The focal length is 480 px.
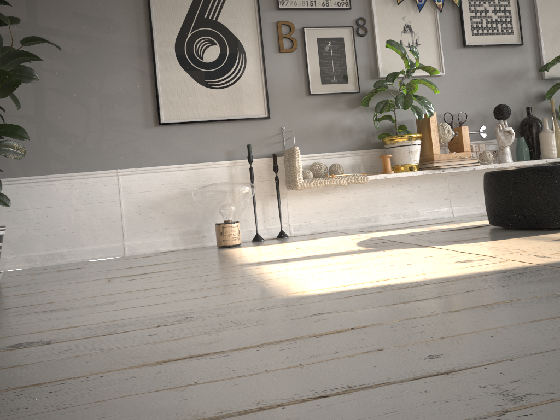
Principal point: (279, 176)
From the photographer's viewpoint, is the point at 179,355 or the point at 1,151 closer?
the point at 179,355

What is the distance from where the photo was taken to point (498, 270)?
163 centimetres

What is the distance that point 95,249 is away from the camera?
10.8 feet

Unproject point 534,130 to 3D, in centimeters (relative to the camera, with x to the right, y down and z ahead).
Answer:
(209, -38, 398)

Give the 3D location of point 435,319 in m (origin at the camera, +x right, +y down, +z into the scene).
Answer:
(0.37, 0.34, 1.14)

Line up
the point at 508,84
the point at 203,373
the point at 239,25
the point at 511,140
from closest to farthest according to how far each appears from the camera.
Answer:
the point at 203,373 → the point at 239,25 → the point at 511,140 → the point at 508,84

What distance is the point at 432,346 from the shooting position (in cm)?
96

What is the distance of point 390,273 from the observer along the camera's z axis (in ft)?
5.77

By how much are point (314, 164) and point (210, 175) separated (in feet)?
2.52

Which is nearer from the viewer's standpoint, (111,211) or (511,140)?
(111,211)

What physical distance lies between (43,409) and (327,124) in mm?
3108

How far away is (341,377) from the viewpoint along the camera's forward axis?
2.78ft

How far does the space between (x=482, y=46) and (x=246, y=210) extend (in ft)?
7.99

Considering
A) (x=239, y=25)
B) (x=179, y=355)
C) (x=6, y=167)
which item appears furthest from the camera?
(x=239, y=25)

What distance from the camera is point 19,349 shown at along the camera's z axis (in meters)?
1.23

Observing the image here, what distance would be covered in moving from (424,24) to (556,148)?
1.48 m

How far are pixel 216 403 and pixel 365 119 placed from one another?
127 inches

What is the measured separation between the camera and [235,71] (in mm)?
3566

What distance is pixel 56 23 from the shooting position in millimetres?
3311

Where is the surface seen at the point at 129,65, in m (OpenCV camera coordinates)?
(-1.06, -0.78, 3.41)

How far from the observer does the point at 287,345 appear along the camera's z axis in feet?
3.48

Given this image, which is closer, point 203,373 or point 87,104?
point 203,373

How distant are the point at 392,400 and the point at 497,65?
401 centimetres
